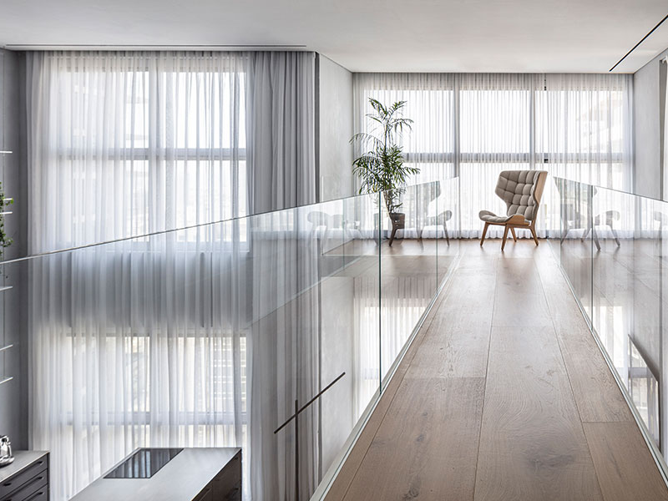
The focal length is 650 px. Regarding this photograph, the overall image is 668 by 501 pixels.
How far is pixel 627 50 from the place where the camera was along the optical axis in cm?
705

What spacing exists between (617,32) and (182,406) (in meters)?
6.34

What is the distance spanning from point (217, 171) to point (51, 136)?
1.93 metres

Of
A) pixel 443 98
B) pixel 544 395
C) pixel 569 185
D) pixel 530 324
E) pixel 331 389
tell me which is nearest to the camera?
pixel 331 389

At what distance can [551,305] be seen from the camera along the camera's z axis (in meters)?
4.50

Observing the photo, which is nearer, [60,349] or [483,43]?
[60,349]

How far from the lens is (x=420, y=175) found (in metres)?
9.04

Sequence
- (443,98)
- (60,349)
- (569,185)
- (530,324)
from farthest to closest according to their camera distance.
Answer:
(443,98) > (569,185) > (530,324) > (60,349)

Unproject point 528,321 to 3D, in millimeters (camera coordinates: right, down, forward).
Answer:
(1220, 441, 4064)

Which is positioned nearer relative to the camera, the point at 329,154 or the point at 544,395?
the point at 544,395

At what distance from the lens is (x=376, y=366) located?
273 centimetres

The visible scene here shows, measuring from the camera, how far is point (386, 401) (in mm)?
2697

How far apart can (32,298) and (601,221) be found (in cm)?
306

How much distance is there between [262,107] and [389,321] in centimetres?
460

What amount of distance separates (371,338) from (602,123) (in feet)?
23.8

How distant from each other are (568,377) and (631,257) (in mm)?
687

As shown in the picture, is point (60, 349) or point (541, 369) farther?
point (541, 369)

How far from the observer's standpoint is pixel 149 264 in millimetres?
1026

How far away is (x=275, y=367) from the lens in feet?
4.96

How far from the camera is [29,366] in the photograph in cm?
77

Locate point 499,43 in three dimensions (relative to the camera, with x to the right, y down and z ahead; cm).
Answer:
(170, -212, 668)

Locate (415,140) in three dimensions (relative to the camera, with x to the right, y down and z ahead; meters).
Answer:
(1.12, -1.51, 8.94)

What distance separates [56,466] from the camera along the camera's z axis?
0.79 metres
